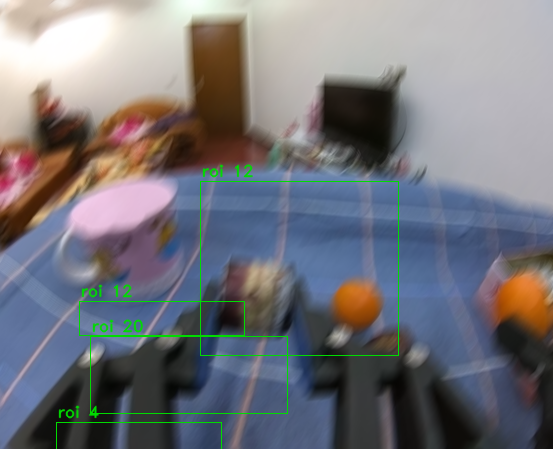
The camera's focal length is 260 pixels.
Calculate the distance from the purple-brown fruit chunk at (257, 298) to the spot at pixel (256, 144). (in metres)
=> 3.97 m
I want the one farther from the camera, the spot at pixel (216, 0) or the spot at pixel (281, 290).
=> The spot at pixel (216, 0)
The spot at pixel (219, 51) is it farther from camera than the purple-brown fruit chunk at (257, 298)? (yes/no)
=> Yes
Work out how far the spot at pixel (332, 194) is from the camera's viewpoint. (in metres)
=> 0.28 m
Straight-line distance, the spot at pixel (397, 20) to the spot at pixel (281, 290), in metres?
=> 1.84 m
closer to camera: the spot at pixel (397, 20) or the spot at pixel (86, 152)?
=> The spot at pixel (397, 20)
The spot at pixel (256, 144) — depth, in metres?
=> 3.86 m
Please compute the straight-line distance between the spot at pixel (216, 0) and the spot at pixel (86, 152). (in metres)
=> 3.11 m
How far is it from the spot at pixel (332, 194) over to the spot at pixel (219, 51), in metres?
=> 4.23 m
